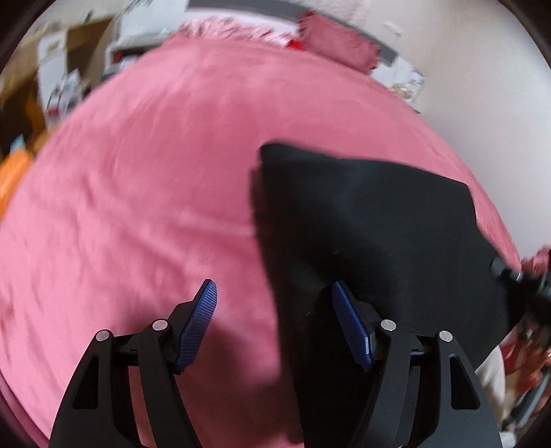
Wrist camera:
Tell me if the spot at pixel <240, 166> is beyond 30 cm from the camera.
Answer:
no
